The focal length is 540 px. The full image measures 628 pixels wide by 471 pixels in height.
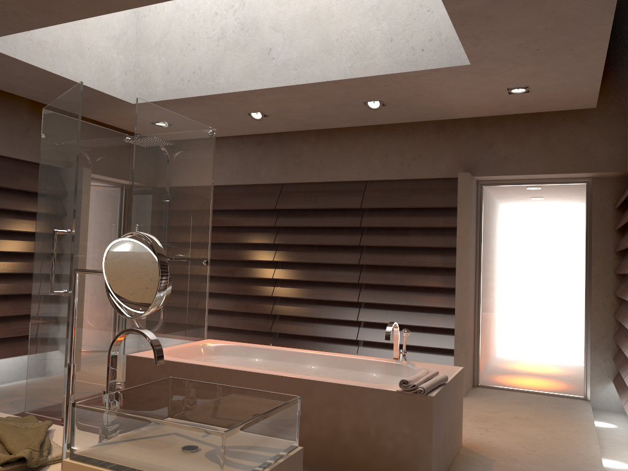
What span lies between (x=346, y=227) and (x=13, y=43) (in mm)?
3305

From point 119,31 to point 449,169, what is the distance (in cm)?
323

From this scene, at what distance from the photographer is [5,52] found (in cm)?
375

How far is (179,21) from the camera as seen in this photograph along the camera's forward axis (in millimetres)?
4694

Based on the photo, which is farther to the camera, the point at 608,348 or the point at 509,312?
the point at 509,312

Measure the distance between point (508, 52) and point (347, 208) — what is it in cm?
248

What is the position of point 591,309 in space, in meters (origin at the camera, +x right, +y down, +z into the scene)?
(2.48, 0.66, 4.87)

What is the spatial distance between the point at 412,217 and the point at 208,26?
8.33ft

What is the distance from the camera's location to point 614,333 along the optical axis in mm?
4781

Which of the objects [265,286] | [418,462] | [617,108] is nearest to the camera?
[418,462]

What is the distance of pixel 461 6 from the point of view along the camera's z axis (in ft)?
9.28

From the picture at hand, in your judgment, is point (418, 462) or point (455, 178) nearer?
point (418, 462)

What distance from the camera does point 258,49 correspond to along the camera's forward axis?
4.34 meters

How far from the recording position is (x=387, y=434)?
2793 millimetres

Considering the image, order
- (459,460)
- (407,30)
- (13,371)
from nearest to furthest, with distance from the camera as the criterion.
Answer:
(459,460) → (407,30) → (13,371)

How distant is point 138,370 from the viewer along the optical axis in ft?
11.5

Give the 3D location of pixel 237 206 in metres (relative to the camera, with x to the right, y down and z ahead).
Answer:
(-0.87, -0.33, 6.12)

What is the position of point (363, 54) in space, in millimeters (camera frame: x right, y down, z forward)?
(364, -1319, 3958)

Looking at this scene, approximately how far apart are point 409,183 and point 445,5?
2714 mm

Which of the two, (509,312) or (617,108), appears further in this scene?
(509,312)

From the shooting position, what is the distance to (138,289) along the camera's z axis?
1149 millimetres

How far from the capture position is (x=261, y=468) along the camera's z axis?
118 cm

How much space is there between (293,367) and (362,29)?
2.48m
